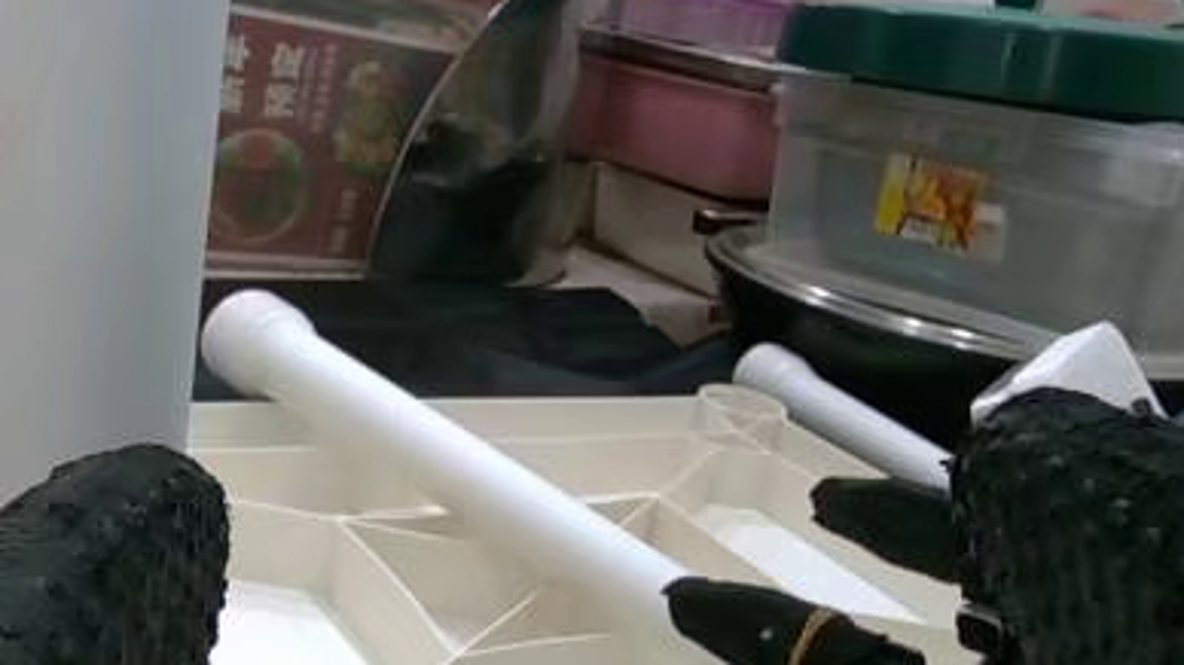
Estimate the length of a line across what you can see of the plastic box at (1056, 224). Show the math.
Physical size ~ 13.6 cm
Edge pixels: (1040, 324), (1074, 117)
Apparent size = sqrt((1074 - 1040)**2 + (324 - 117)**2) = 210 px
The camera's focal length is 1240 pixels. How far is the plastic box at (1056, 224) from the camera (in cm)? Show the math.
Distance = focal length * physical size / apparent size = 1240 * 13.6 / 210 = 80.3 cm
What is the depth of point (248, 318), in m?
0.572
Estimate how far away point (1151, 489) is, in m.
0.080
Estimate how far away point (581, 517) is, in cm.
45.0
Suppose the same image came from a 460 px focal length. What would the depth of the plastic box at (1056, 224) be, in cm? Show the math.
Distance = focal length * physical size / apparent size = 460 * 13.6 / 210 = 29.8 cm
